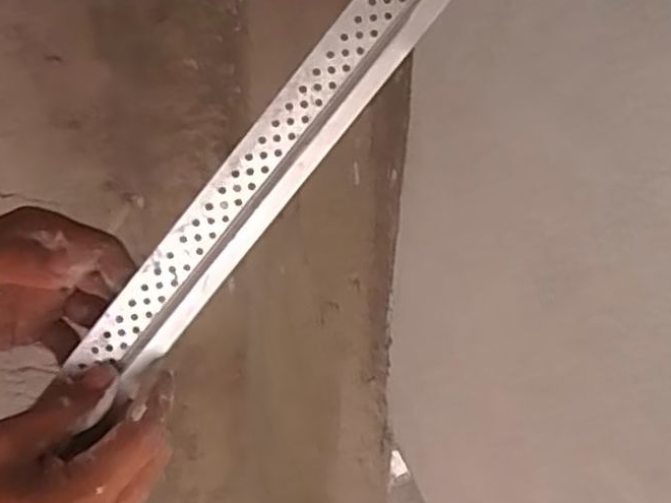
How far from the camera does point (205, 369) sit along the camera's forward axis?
3.892 feet

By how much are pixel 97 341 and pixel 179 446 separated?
38.51 inches

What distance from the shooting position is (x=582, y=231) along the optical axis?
0.266 m

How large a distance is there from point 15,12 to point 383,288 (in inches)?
27.48

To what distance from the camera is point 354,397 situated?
23.97 inches

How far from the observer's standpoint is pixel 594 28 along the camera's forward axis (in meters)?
0.250

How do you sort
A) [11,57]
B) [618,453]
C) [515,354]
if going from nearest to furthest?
[618,453] < [515,354] < [11,57]

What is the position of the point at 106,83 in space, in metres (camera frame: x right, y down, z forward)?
(-0.328, -0.241, 0.982)

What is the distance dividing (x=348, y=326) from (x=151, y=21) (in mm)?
580

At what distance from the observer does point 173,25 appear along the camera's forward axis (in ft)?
3.163

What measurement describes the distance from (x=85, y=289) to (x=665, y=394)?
307mm

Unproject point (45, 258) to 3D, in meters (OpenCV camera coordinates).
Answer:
(-0.137, 0.003, 0.326)

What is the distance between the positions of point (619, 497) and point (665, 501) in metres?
0.025

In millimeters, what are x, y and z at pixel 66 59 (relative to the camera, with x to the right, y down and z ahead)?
(-375, -269, 954)

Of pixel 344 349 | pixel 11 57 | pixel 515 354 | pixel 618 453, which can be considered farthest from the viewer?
pixel 11 57

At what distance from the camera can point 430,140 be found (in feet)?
1.308

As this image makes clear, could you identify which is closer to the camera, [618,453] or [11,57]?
[618,453]

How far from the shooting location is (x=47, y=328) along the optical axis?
0.407 m

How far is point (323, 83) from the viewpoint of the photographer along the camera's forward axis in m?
0.349

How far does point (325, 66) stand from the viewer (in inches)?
13.66

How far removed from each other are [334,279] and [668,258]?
42.3cm

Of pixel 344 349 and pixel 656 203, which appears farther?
pixel 344 349
